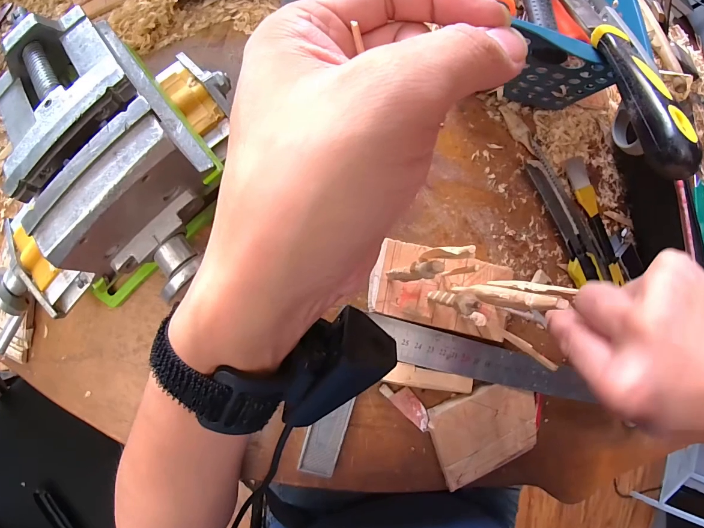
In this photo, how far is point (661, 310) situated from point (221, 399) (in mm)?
169

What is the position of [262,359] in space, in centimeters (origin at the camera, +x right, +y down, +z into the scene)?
(-3.1, 3.3, 12.2)

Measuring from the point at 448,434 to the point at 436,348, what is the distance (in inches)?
2.75

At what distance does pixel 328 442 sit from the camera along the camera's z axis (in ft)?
0.792

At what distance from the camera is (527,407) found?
26.7cm

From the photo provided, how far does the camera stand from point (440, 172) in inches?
10.82

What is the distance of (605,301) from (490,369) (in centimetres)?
14.4

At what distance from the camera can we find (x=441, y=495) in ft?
1.250

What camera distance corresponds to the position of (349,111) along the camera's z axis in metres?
0.073

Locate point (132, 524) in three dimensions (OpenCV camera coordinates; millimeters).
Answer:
(-144, 162, 159)

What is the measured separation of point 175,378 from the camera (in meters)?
0.115

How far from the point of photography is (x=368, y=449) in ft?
0.824

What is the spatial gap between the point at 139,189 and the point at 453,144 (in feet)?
0.750

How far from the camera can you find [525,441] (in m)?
0.267

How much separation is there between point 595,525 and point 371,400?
77.34 inches

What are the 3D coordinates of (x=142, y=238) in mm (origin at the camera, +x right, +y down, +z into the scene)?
(-106, -15, 165)

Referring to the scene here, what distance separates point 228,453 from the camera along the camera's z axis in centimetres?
18.1
